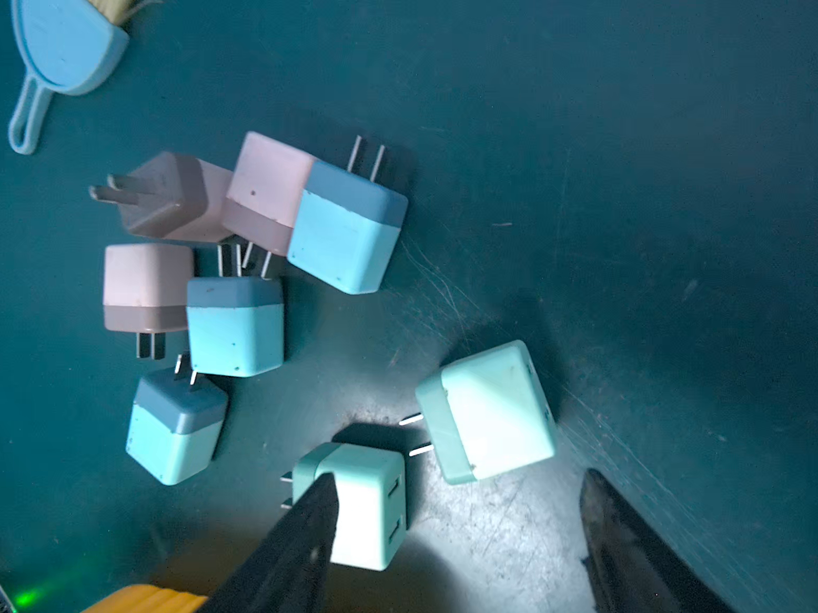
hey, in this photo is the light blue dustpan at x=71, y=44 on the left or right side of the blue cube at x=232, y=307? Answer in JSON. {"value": "left"}
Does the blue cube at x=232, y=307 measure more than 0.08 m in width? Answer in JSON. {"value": false}
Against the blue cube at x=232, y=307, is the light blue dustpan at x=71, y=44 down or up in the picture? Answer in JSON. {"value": "up"}
